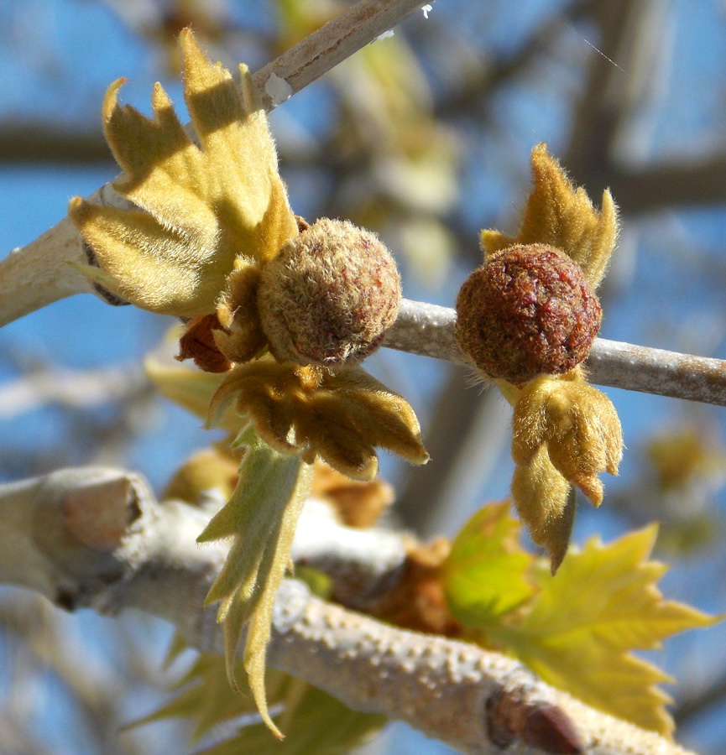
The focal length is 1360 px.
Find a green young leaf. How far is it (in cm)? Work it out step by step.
Position in the image: (255, 553)
Edges: (263, 719), (268, 447)
Apparent span = √((268 − 263)² + (719 − 447)²) = 272 px
Real span ≈ 1.7 cm
Depth = focal length × real span / apparent span = 1360 × 1.7 / 272 = 8.5 cm
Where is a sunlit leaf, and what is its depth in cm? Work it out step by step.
Position in the image: (605, 628)
Edges: (595, 538), (613, 714)
Apparent span = √((613 − 595)² + (714 − 538)²) = 177 px
Real span ≈ 1.6 cm
Depth = focal length × real span / apparent span = 1360 × 1.6 / 177 = 12.3 cm
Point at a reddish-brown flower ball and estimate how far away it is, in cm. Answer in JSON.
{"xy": [329, 295], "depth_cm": 8.4}
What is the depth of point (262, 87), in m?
0.09
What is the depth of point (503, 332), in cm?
8.5
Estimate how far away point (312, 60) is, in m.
0.09
